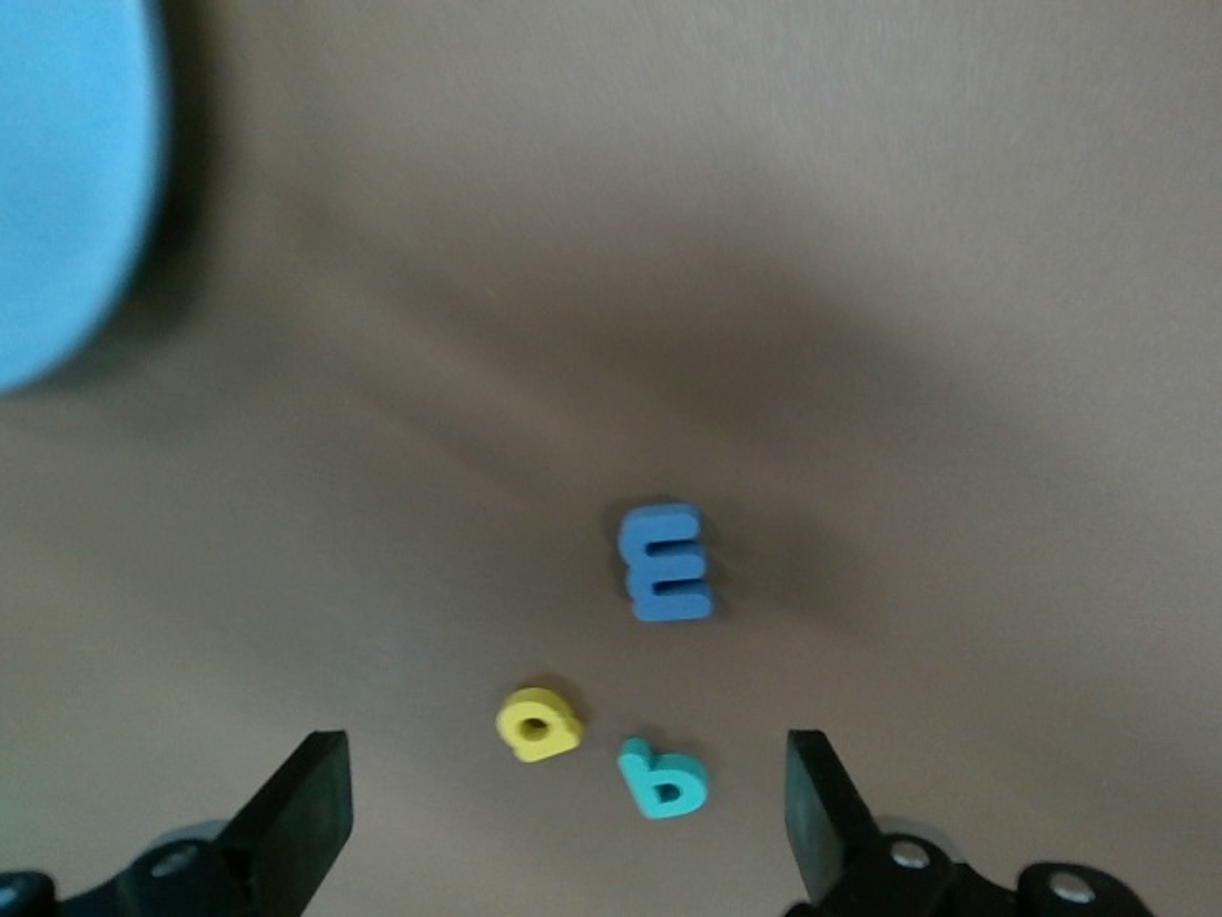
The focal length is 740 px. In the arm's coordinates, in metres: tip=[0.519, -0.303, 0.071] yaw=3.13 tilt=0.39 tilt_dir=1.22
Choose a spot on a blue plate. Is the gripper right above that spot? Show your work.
Blue plate: at (83, 62)
Spot straight below the gripper: (615, 561)
Offset right in the image: about -0.131 m
Offset up in the image: about 0.140 m
Image right, in the arm's axes = (cos(yaw), sin(yaw)) = (cos(3.13), sin(3.13)) = (-1.000, 0.012)
Image up, in the arm's axes = (-sin(yaw), cos(yaw)) = (-0.012, -1.000)
Move = offset right * image right + offset up * image up = -0.131 * (-1.000, 0.012) + 0.140 * (-0.012, -1.000) = (0.129, -0.142) m
New position = tip + move = (0.519, -0.303) + (0.129, -0.142) = (0.648, -0.445) m
Length of the move = sqrt(0.129^2 + (-0.142)^2) = 0.192 m
Lined up (within 0.02 m)? 0.192 >= 0.02, so no
